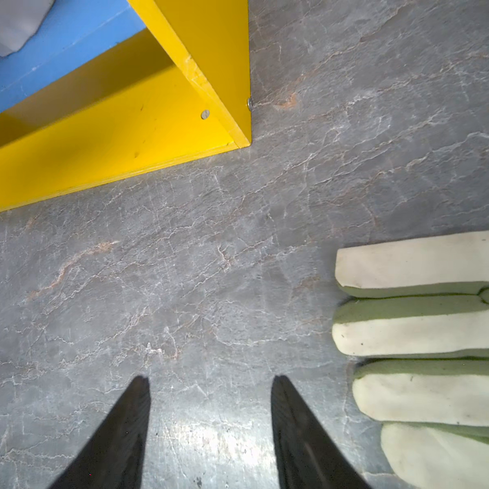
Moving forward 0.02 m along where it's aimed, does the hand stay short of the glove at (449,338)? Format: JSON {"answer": true}
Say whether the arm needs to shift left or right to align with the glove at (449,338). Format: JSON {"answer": "right"}
